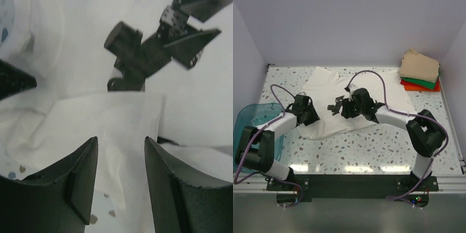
Input: Determine whether the white shirt at (108, 121) is within 30 millimeters of the end-effector fingertips.
Output: nope
